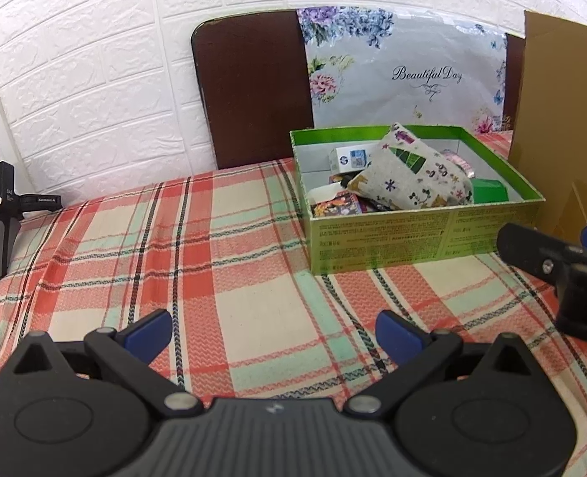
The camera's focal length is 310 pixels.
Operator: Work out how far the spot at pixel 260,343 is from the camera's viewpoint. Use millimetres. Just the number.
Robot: 238
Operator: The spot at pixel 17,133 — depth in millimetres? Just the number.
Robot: 355
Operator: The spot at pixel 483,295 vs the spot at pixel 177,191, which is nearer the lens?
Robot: spot at pixel 483,295
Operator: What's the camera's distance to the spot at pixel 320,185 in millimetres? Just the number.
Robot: 418
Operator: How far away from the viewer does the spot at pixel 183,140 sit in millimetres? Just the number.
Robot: 468
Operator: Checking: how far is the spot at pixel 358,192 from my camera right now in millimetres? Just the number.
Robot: 320
